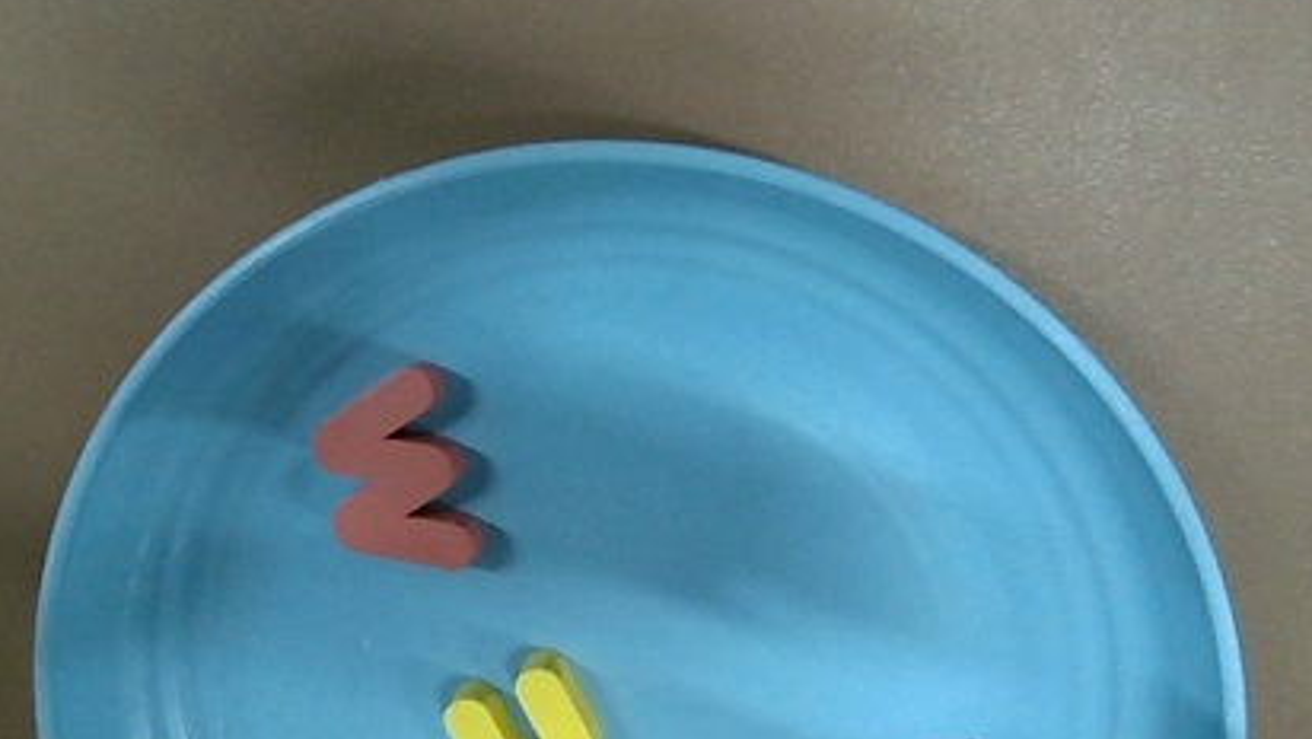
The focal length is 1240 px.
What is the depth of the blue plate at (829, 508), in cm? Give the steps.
Physical size ≈ 18.9 cm
Edges: (42, 608), (1227, 608)
Size in the image = 1227 − 42 = 1185 px
Depth = focal length × physical size ÷ size in the image = 1240 × 18.9 ÷ 1185 = 19.8 cm
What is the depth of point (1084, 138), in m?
0.198
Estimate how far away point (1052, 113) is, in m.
0.198
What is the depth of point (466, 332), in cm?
20.8
